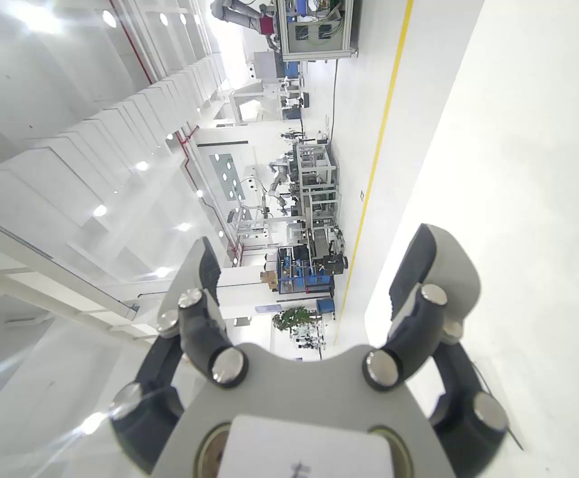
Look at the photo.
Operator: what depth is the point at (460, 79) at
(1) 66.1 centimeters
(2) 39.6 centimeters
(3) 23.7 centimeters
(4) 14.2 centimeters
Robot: 3
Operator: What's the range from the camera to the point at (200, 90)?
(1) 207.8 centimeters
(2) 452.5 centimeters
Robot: 2
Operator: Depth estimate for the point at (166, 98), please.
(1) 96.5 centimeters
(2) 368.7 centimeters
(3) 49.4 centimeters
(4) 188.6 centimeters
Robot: 2
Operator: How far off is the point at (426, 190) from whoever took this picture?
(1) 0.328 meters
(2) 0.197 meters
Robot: 1
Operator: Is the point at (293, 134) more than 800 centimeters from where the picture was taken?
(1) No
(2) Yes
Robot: 1
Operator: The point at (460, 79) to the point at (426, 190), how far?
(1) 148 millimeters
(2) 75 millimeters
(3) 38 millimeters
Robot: 1
